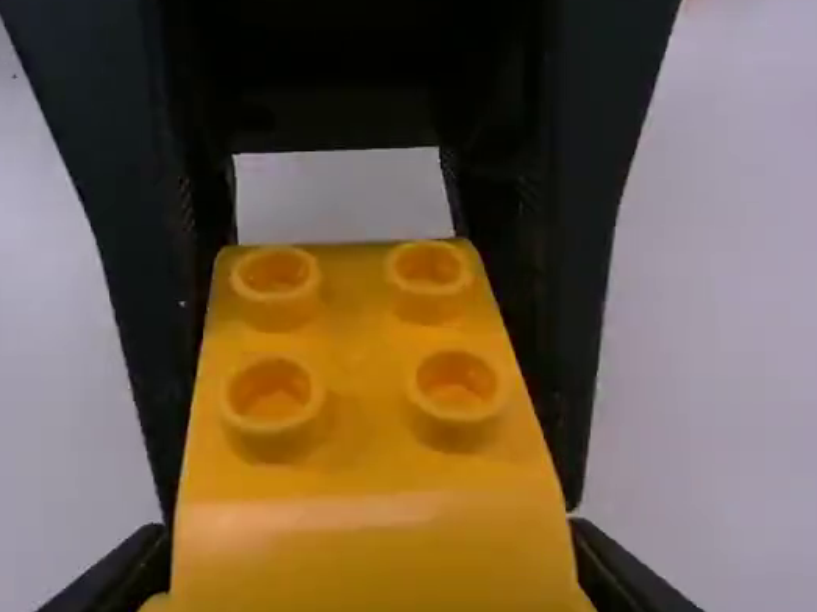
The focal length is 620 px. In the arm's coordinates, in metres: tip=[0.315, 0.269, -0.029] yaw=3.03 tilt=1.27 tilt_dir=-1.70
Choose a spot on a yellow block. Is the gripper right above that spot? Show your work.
Yellow block: pixel (374, 537)
Where the gripper would land: (371, 557)
Error right in the picture ≈ -0.001 m
Error up in the picture ≈ -0.016 m (measured parallel to the ground, though from here the point appears above the landing spot)
Picture right, in the arm's axes = (cos(yaw), sin(yaw)) = (cos(3.03), sin(3.03)) = (-0.994, 0.111)
Picture up, in the arm's axes = (-sin(yaw), cos(yaw)) = (-0.111, -0.994)
Move = error right · picture right + error up · picture up = -0.001 · (-0.994, 0.111) + (-0.016) · (-0.111, -0.994) = (0.003, 0.016) m
New position = tip + move = (0.315, 0.269) + (0.003, 0.016) = (0.318, 0.285) m
Length of the move = √(0.003² + 0.016²) = 0.016 m
Lined up (within 0.02 m)? 0.016 < 0.02, so yes
